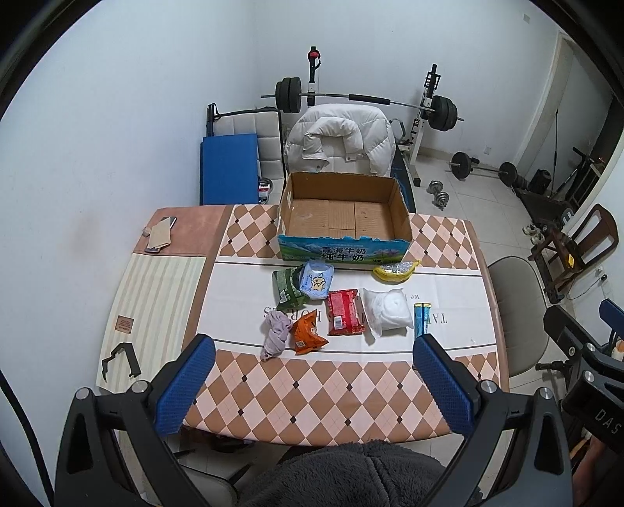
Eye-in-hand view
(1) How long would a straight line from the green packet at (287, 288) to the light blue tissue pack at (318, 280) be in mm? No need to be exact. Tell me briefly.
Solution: 79 mm
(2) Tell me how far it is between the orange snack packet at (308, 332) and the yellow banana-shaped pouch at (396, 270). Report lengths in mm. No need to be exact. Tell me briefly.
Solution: roughly 273 mm
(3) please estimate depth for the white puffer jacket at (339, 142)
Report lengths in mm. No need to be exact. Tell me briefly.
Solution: Somewhere near 1103 mm.
